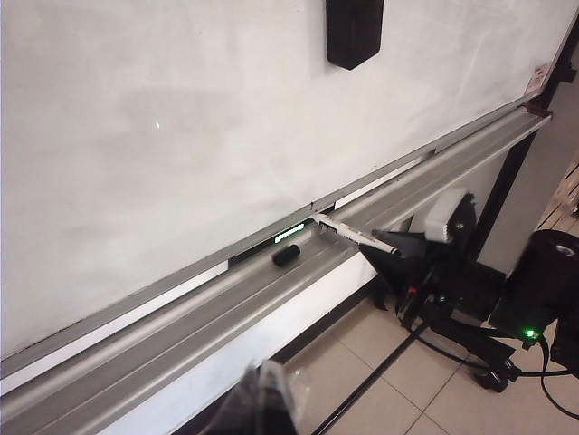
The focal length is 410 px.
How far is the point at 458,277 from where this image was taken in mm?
437

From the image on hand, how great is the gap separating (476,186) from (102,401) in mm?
985

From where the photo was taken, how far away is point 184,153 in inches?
12.94

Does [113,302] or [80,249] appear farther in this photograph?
[113,302]

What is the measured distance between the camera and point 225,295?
0.435m

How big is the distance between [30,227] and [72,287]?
70 millimetres

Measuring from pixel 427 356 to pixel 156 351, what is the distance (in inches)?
53.85

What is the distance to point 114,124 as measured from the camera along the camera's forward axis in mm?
273

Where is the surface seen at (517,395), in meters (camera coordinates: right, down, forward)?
(0.766, 0.616, 1.437)

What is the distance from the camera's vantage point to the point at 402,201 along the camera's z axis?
0.608 m

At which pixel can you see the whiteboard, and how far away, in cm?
(182,136), 31.8 cm

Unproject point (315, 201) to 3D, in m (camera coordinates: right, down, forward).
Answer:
(0.023, -0.022, 0.524)

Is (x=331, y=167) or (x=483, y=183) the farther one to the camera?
(x=483, y=183)

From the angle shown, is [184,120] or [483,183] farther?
[483,183]

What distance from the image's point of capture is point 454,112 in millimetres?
697

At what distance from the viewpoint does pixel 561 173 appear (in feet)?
3.595

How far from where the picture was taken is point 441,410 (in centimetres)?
137.2

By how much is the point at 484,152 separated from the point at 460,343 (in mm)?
901
